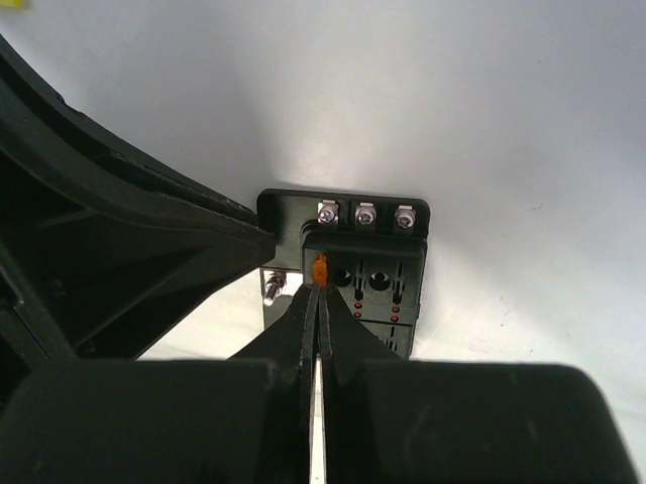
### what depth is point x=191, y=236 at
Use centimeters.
It's about 12.3cm away.

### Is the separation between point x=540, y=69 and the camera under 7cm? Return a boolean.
false

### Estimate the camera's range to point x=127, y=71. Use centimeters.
The camera is 15.1cm from point x=127, y=71.

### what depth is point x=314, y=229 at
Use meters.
Somewhere near 0.157m.

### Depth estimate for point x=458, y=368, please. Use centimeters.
Around 3.3cm.

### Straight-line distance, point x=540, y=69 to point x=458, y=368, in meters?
About 0.133m apart.

